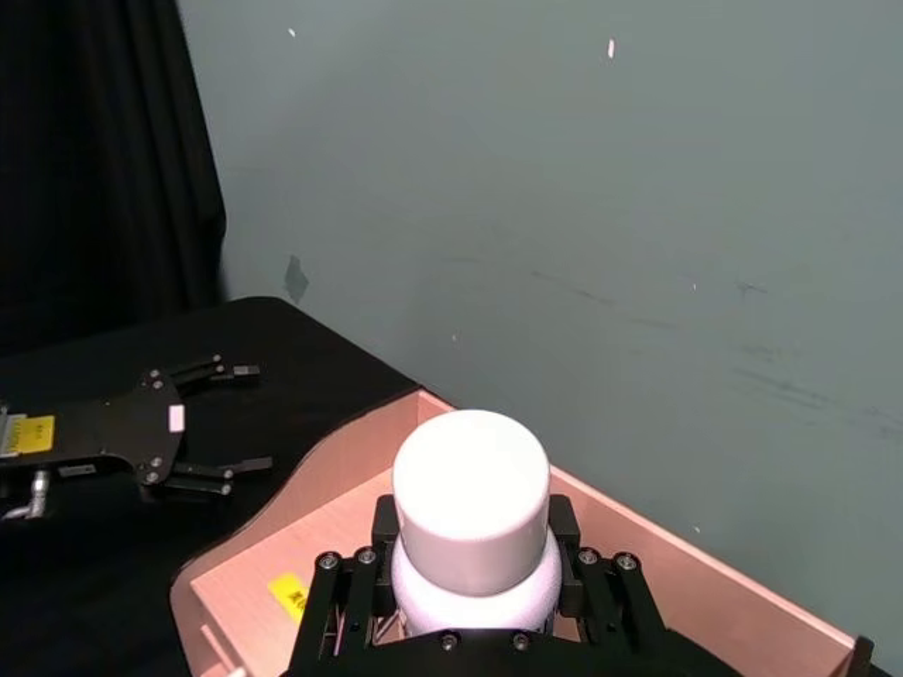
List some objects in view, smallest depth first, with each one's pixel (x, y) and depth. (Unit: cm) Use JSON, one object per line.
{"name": "pink wooden box", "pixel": [229, 619], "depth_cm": 28.7}
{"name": "black curtain", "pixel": [112, 210], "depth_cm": 89.5}

